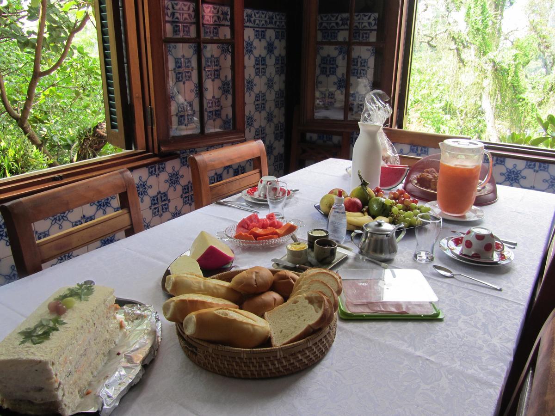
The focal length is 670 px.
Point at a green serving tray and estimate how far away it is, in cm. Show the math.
Position in the image: (388, 315)
Endpoints: (339, 313), (443, 315)
Size in the image = sqrt((443 - 339)^2 + (315 - 313)^2) = 104 px
Actual size ≈ 22.0 cm
Depth = focal length * actual size / size in the image = 670 * 22.0 / 104 = 141.7 cm
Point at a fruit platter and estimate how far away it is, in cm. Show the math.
Position in the image: (374, 205)
Endpoints: (316, 204), (430, 209)
Size in the image = sqrt((430 - 316)^2 + (209 - 204)^2) = 114 px
Actual size ≈ 32.6 cm
Depth = focal length * actual size / size in the image = 670 * 32.6 / 114 = 191.6 cm
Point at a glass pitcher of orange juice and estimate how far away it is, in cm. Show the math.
Position in the image: (460, 174)
Endpoints: (452, 214), (467, 139)
Size in the image = sqrt((467 - 452)^2 + (214 - 139)^2) = 76 px
Actual size ≈ 22.1 cm
Depth = focal length * actual size / size in the image = 670 * 22.1 / 76 = 194.8 cm
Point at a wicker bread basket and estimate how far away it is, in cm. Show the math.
Position in the image: (257, 355)
Endpoints: (183, 350), (326, 352)
Size in the image = sqrt((326 - 183)^2 + (352 - 350)^2) = 143 px
Actual size ≈ 26.3 cm
Depth = focal length * actual size / size in the image = 670 * 26.3 / 143 = 123.2 cm
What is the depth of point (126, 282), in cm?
154.7
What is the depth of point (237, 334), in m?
1.22
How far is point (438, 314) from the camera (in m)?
1.42
